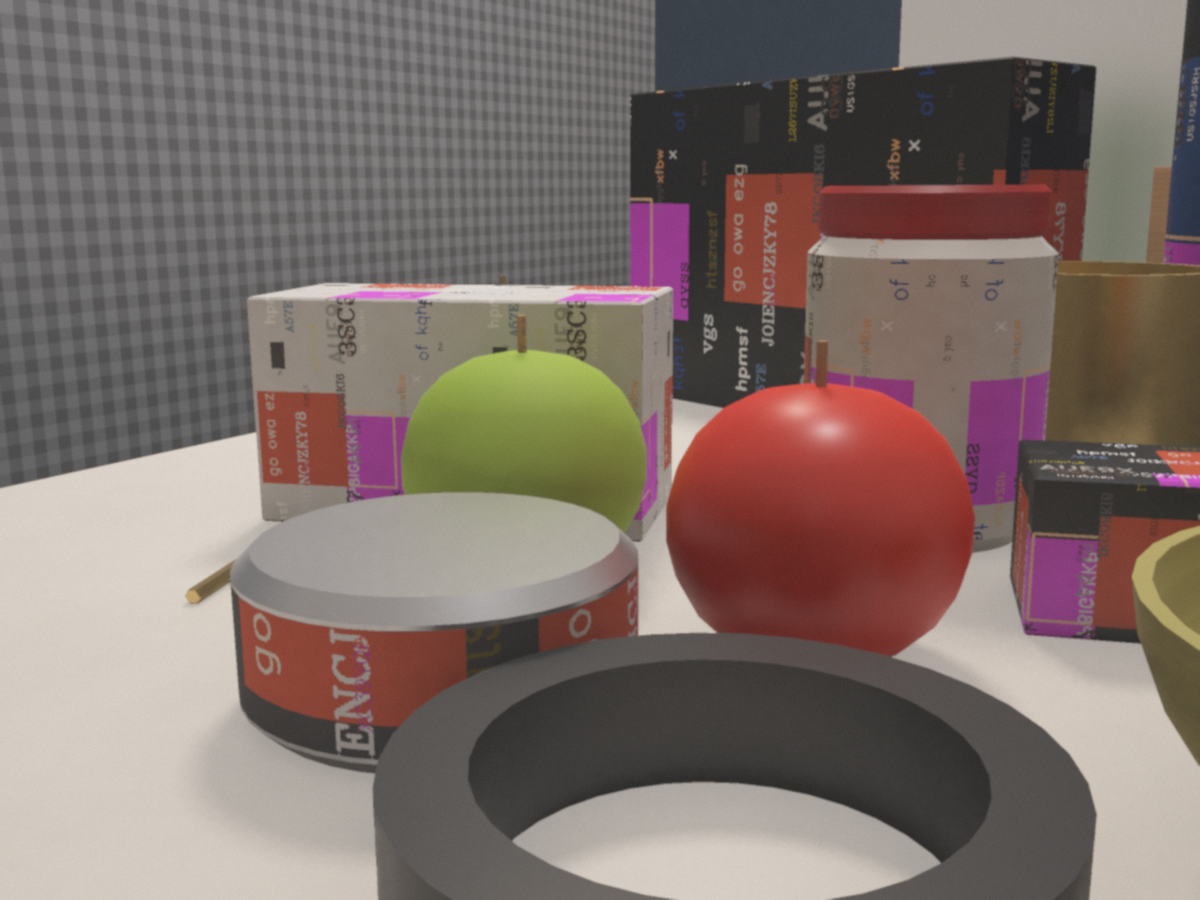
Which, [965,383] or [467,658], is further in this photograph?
[965,383]

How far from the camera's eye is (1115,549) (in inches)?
11.14

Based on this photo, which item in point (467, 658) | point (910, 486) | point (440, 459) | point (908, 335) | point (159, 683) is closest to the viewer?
point (467, 658)

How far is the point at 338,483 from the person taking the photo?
39.0 centimetres

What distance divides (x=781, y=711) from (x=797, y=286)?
358mm

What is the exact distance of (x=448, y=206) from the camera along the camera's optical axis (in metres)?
0.918

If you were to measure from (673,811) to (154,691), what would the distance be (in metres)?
0.123

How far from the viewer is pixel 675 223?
1.983 ft

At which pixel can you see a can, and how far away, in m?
(413, 608), 0.216 m

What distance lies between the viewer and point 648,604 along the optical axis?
31.7 centimetres

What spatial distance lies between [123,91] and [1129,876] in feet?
2.151

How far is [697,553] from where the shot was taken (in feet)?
0.845

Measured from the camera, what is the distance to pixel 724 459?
255 millimetres

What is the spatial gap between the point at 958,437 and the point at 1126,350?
0.095m

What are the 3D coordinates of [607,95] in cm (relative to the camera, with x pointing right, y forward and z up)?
(0.7, 108.3, 31.8)

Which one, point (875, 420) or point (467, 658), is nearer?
point (467, 658)

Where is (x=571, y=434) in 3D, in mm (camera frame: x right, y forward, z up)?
(-7, 308, 4)

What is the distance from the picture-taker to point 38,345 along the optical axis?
2.130 feet
